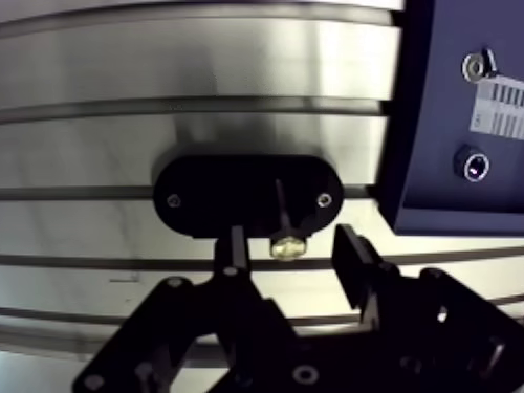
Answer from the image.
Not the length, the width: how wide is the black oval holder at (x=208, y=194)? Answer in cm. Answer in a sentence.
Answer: That'd be about 4.4 cm.
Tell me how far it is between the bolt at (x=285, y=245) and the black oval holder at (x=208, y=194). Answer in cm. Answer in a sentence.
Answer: My estimate is 5.4 cm.
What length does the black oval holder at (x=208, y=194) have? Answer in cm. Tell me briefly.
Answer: 10.3 cm.
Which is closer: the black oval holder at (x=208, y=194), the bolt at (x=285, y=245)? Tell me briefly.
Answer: Should be the bolt.
